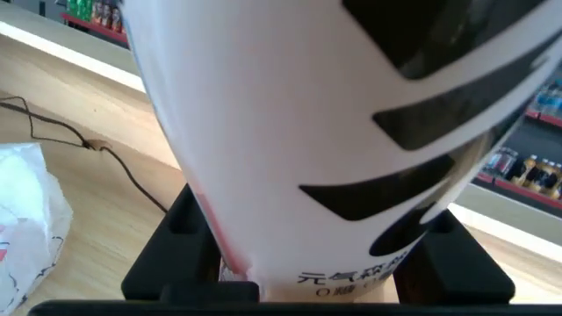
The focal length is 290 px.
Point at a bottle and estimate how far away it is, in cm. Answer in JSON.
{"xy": [518, 179], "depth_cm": 150.0}
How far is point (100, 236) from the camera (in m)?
0.344
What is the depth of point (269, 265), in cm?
7.1
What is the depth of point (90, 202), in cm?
39.0
